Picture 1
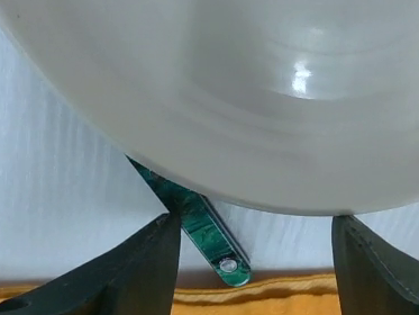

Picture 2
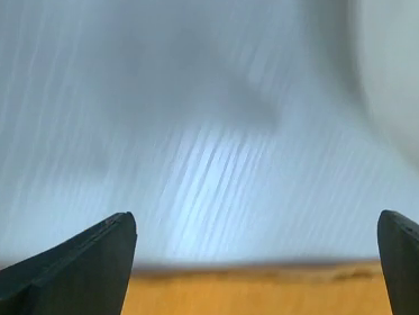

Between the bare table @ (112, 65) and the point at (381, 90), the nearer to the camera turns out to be the bare table @ (112, 65).
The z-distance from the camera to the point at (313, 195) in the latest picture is one hundred ninety-eight millimetres.
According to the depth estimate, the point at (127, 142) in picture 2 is one hundred sixty-five millimetres from the camera.
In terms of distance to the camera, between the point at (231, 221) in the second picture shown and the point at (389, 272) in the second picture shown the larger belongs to the point at (231, 221) in the second picture shown.
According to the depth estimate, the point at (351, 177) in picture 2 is one hundred ninety-nine millimetres from the camera.
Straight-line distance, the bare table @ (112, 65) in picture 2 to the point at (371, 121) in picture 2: one hundred nine millimetres.
